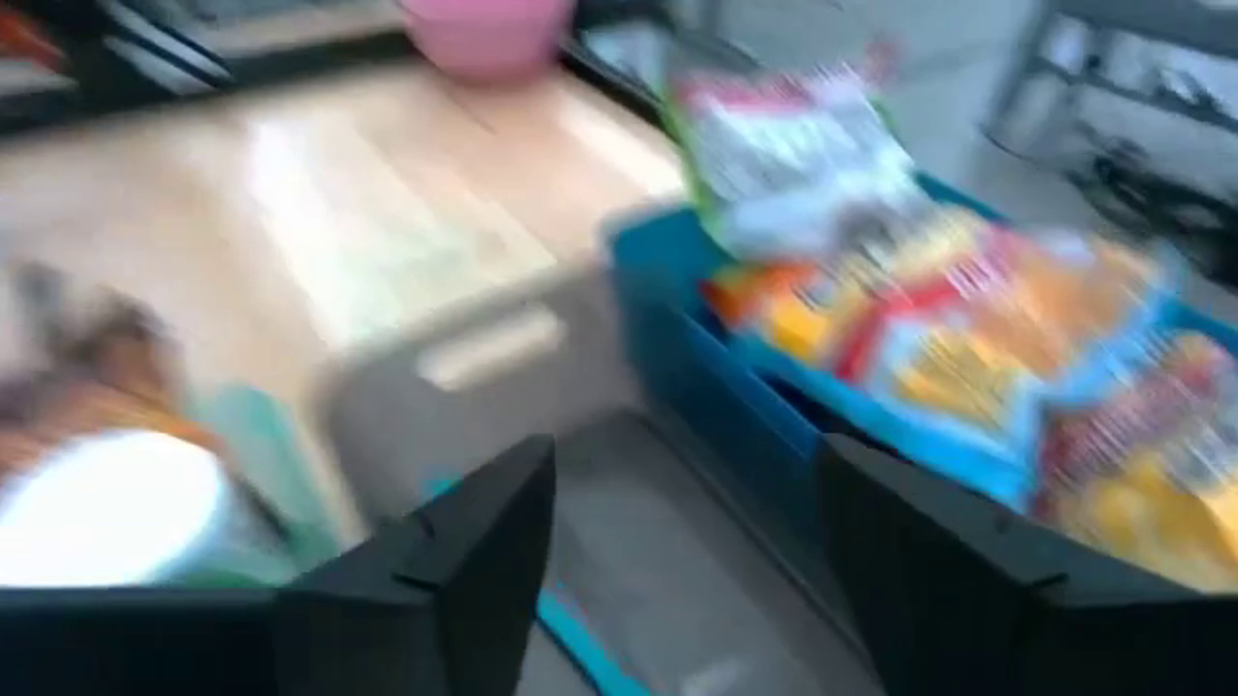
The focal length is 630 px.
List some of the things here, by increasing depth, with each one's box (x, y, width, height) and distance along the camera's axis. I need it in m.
1. colorful snack bag: [1037, 333, 201, 259], 0.183 m
2. green translucent plastic object: [178, 385, 166, 201], 0.210 m
3. colorful snack bag: [834, 230, 330, 278], 0.216 m
4. blue plastic bin: [609, 176, 629, 365], 0.234 m
5. gray plastic tray: [323, 273, 555, 423], 0.242 m
6. colorful snack bag: [667, 66, 260, 195], 0.290 m

